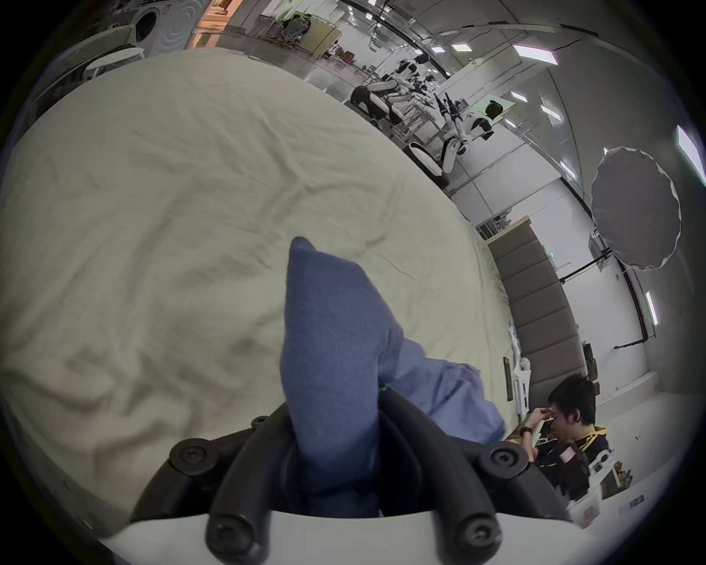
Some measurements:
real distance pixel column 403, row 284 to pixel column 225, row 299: 10.4 inches
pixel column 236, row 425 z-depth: 4.8 inches
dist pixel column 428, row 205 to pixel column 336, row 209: 18.7 inches
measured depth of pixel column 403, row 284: 13.4 inches
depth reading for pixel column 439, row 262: 19.4 inches
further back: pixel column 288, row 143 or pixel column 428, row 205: pixel column 428, row 205
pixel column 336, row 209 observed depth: 12.1 inches
